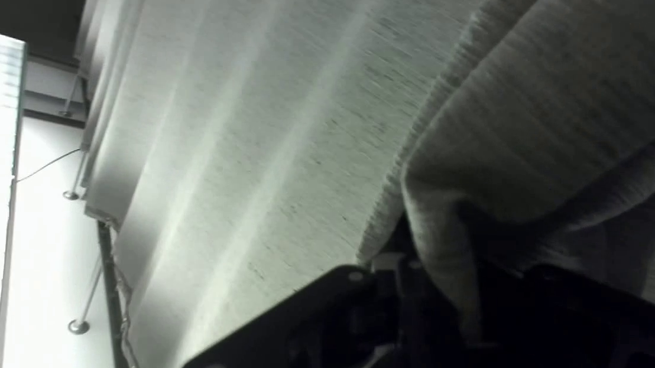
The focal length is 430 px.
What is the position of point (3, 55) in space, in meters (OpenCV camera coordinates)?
(-1.489, -0.592, 2.042)

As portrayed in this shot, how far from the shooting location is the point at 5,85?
183.9 cm

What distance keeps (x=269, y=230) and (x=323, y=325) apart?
50.3 cm

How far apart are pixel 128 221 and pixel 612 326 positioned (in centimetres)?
125.0

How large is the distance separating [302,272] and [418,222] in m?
0.472

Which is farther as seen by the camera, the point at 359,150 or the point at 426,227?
the point at 359,150

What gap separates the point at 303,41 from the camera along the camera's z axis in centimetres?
60.6

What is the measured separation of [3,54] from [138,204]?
151.0 cm

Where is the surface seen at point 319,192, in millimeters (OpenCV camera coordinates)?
(-10, 11, 544)

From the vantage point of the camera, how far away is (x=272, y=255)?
1.966 ft

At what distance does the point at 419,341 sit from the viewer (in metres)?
0.088

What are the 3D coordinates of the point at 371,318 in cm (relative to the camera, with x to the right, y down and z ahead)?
(1.2, 3.8, 12.1)

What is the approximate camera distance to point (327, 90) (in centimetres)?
52.6

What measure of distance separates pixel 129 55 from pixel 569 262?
129.5cm

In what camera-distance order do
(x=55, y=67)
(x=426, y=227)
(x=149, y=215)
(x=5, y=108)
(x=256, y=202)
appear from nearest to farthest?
(x=426, y=227) < (x=256, y=202) < (x=149, y=215) < (x=5, y=108) < (x=55, y=67)

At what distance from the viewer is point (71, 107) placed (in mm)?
2632

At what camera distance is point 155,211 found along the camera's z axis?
3.511ft

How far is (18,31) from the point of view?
2.556 metres

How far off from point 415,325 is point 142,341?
3.561 feet

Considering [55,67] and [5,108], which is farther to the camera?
[55,67]

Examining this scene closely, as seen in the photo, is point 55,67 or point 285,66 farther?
point 55,67

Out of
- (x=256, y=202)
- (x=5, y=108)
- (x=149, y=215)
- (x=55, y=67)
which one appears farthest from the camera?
(x=55, y=67)

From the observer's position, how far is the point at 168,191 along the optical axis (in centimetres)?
102.3
